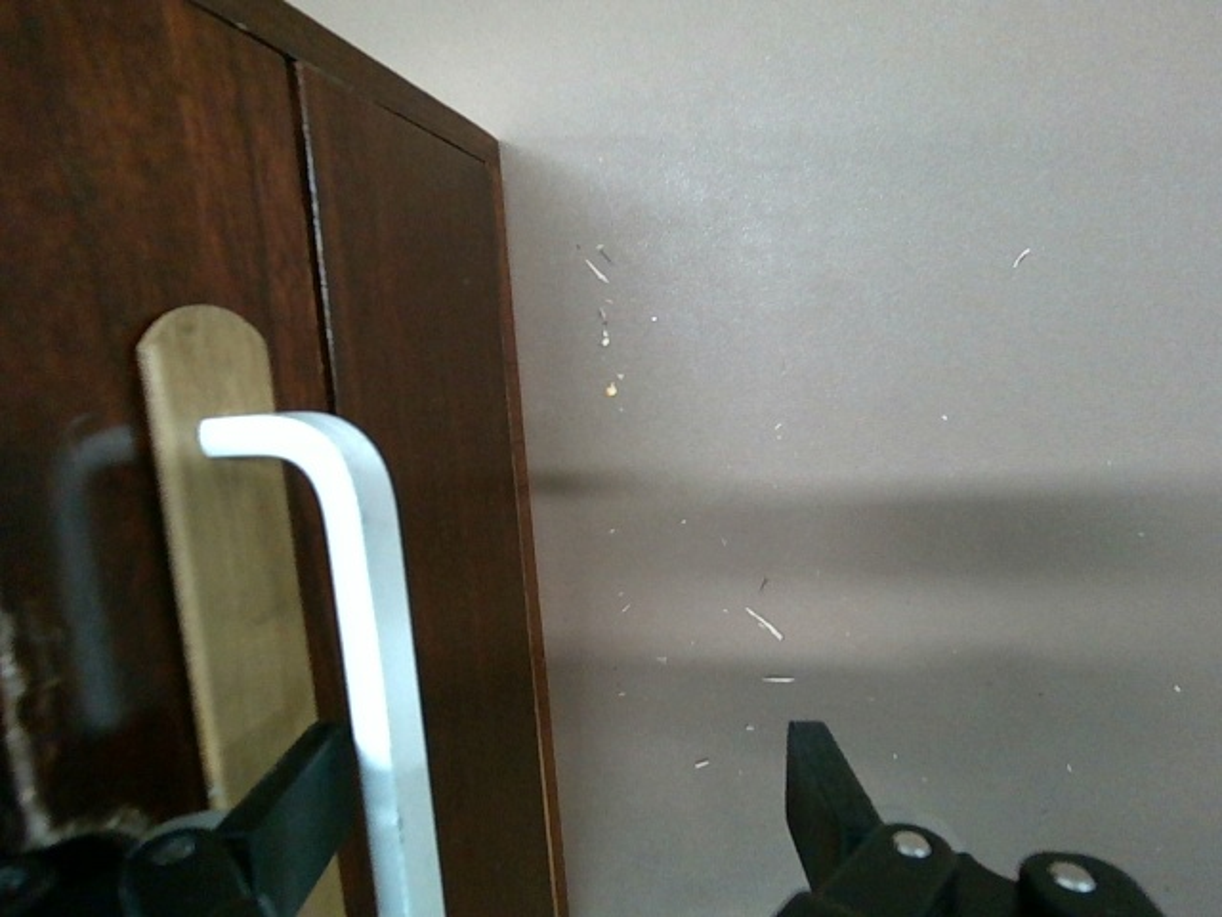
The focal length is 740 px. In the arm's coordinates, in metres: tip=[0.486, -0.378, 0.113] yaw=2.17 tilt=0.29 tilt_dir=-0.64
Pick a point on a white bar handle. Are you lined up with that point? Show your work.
White bar handle: at (365, 631)
Spot straight below the gripper: (676, 574)
Error right in the image ~ -0.025 m
Error up in the image ~ 0.040 m, ignoring height (the point only appears below the landing spot because of the viewpoint)
Image right, in the arm's axes = (cos(yaw), sin(yaw)) = (cos(2.17), sin(2.17)) = (-0.564, 0.826)
Image up, in the arm's axes = (-sin(yaw), cos(yaw)) = (-0.826, -0.564)
Move = error right * image right + error up * image up = -0.025 * (-0.564, 0.826) + 0.040 * (-0.826, -0.564) = (-0.019, -0.043) m
Target = tip + move = (0.486, -0.378) + (-0.019, -0.043) = (0.467, -0.421) m
Length of the move = sqrt((-0.019)**2 + (-0.043)**2) = 0.047 m
Lined up (within 0.02 m)? 0.047 >= 0.02, so no
